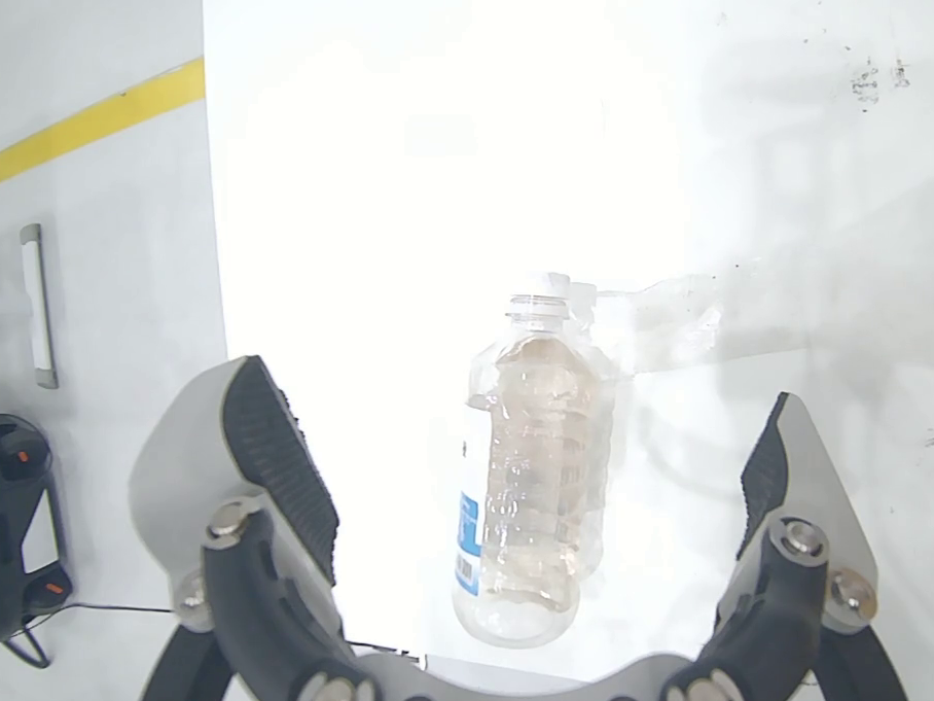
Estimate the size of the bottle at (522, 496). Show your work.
Actual size ≈ 19.3 cm
Edges: (510, 647), (541, 273)
Size in pixels = sqrt((541 - 510)^2 + (647 - 273)^2) = 375 px
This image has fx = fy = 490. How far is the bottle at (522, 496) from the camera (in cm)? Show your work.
Depth = focal length * actual size / size in pixels = 490 * 19.3 / 375 = 25.2 cm
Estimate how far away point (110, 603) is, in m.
1.372
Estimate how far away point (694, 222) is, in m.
0.247
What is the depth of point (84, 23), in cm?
123.3
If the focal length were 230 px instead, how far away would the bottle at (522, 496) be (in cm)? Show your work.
Depth = focal length * actual size / size in pixels = 230 * 19.3 / 375 = 11.8 cm
